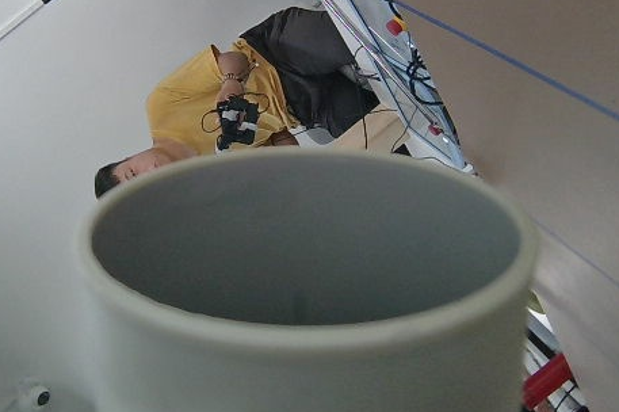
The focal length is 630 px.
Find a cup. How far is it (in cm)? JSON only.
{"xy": [293, 294], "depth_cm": 15.9}
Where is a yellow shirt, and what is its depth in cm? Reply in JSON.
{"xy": [182, 105], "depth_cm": 211.9}
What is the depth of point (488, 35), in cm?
66.1
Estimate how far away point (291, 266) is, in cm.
15.8
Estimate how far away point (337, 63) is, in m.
1.867
